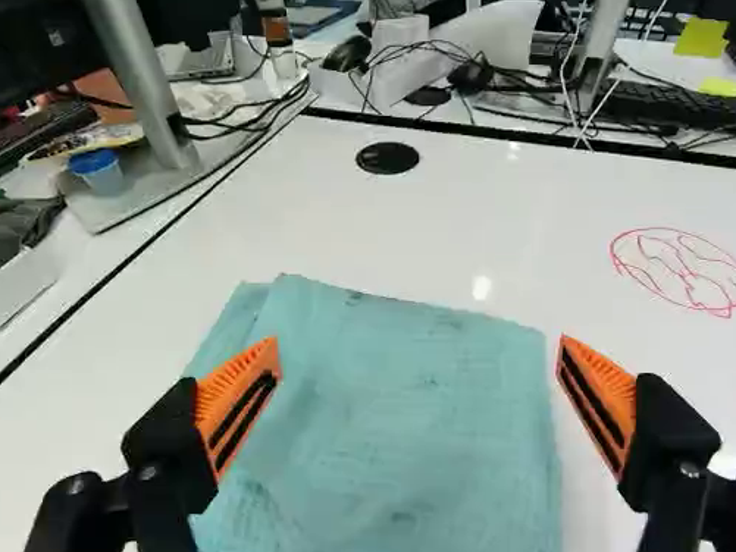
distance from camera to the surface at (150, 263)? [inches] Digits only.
13.7
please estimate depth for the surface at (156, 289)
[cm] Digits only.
32.5
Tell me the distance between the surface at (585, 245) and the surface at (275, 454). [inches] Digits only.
13.1
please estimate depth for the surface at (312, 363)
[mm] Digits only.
250
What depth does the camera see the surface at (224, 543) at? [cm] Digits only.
19.6
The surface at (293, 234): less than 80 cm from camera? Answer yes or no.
yes
